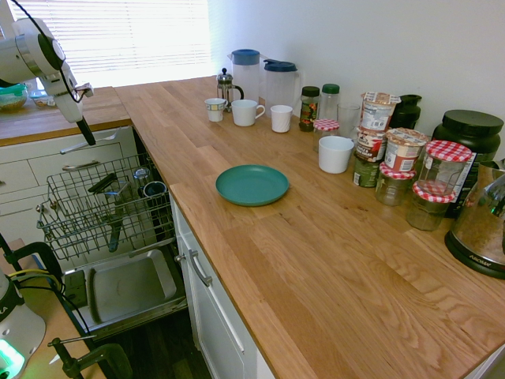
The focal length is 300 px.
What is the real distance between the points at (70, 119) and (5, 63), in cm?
18.1
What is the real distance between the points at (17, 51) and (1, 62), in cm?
4.5
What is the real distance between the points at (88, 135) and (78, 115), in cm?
12.2
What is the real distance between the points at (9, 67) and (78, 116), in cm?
17.9
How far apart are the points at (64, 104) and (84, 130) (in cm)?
13.0
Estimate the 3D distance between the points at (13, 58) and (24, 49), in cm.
3.1
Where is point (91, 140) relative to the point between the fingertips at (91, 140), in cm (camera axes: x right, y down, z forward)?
0.5, 0.1, -0.9
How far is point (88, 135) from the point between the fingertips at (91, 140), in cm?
2.4
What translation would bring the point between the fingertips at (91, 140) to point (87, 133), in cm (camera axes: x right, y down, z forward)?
0.2, -1.6, -2.6
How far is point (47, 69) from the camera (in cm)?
74.8
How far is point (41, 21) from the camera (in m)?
0.782
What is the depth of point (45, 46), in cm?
72.4
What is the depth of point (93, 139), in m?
0.969
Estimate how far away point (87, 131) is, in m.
0.947
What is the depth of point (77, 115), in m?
0.841
